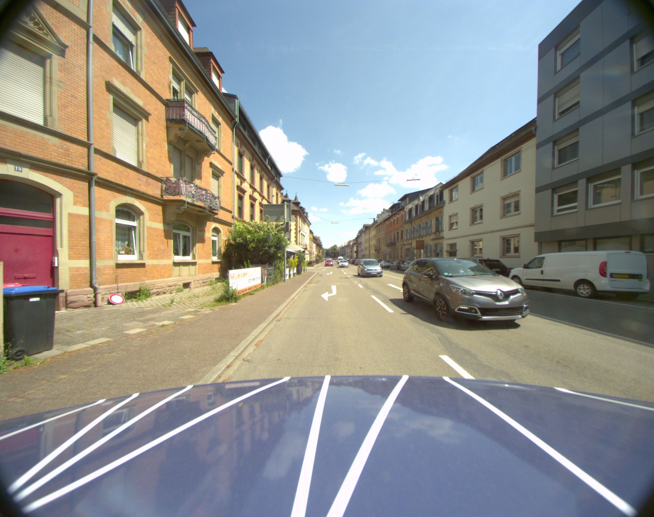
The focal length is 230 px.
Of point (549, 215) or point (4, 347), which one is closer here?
point (4, 347)

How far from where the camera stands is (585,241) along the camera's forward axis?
12.1 metres

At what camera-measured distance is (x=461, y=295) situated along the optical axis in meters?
5.15

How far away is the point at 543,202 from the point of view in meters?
13.9

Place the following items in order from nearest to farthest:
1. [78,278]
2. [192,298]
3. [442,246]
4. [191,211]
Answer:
[78,278] < [192,298] < [191,211] < [442,246]

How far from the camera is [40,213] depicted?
20.5 ft

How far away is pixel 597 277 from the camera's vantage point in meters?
8.39

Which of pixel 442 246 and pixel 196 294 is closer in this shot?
pixel 196 294

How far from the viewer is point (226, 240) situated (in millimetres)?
15299

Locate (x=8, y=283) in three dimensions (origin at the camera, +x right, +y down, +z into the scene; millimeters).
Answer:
(-7587, 535, 5449)

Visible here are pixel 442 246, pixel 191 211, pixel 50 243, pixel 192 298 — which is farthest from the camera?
pixel 442 246

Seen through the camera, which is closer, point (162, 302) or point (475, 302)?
point (475, 302)

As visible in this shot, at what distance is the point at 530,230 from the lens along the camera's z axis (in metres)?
15.4

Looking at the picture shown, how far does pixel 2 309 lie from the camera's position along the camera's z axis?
130 inches

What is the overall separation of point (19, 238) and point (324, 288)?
10.7 meters

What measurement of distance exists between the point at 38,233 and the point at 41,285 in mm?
1466

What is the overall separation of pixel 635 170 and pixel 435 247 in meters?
19.2

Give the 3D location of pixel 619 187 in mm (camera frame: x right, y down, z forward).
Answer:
(14567, -3662, 11503)

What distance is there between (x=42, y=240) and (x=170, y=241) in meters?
4.24

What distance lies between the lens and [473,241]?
70.7 feet

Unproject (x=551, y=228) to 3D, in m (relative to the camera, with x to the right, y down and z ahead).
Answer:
(13.13, -1.92, 13.48)

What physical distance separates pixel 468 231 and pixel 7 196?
27612mm

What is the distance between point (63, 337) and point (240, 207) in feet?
47.9
